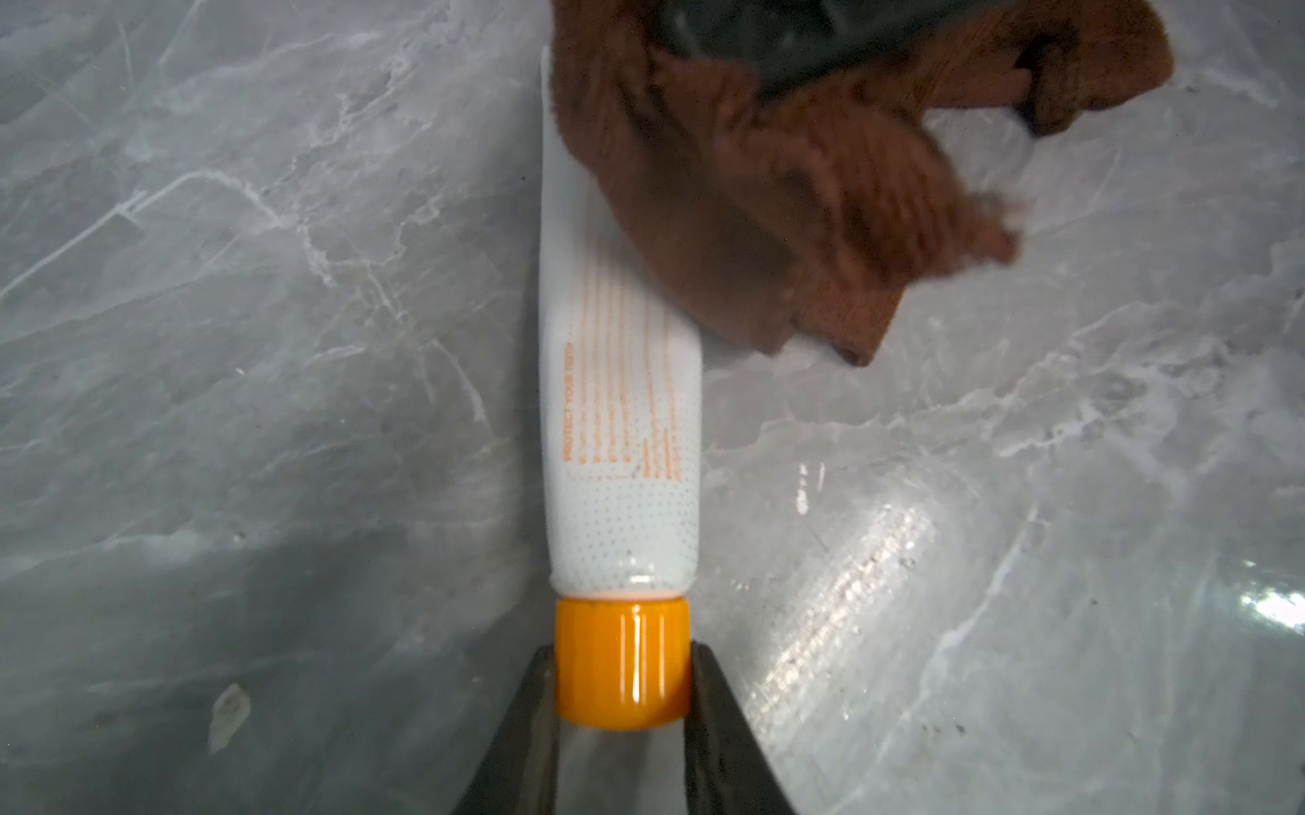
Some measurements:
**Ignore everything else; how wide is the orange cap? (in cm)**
~2.6 centimeters

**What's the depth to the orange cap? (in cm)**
~8.8 centimeters

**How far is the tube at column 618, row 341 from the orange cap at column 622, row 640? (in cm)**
~6.1 centimeters

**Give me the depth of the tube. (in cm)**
~10.9 centimeters

